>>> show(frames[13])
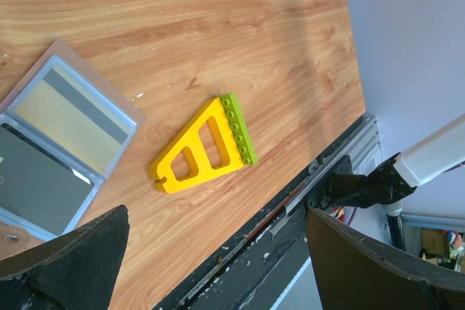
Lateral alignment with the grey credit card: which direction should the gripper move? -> left
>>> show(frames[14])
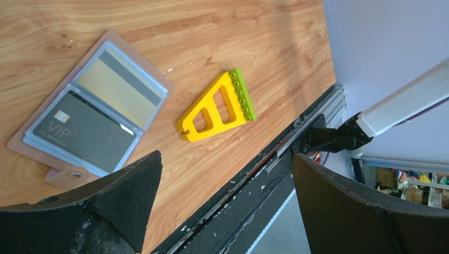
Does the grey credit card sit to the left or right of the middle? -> left
